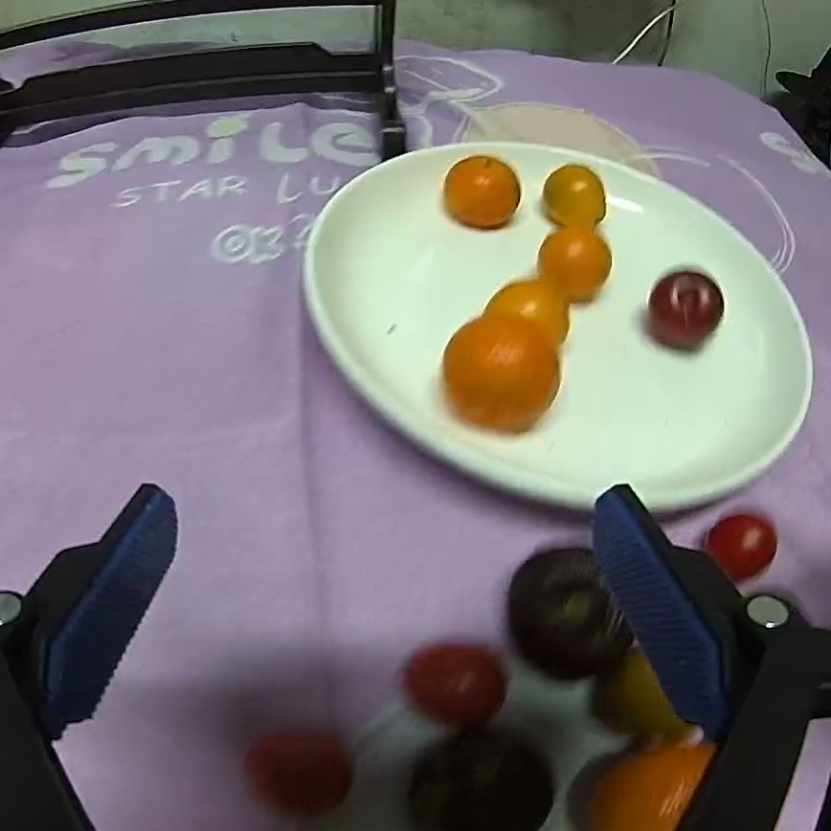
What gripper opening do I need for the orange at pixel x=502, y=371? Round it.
4 centimeters
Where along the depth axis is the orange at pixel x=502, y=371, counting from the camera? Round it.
21 centimeters
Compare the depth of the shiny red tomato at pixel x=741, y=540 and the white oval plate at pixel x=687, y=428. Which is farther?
the white oval plate
